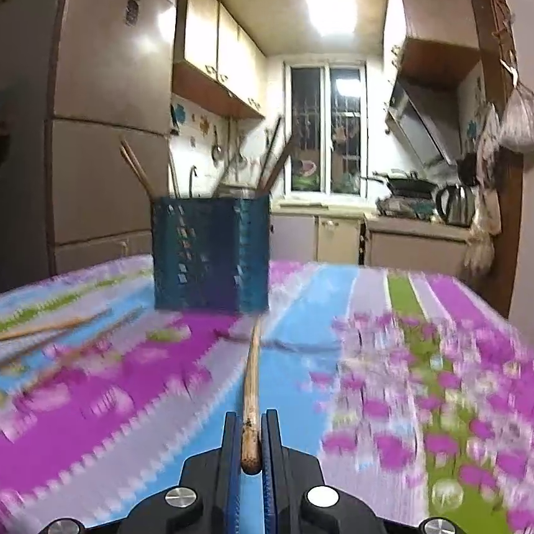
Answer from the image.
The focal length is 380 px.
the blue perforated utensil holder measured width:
5.5 inches
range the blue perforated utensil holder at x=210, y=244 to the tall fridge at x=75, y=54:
33.7 inches
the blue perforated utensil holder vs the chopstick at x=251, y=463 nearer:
the chopstick
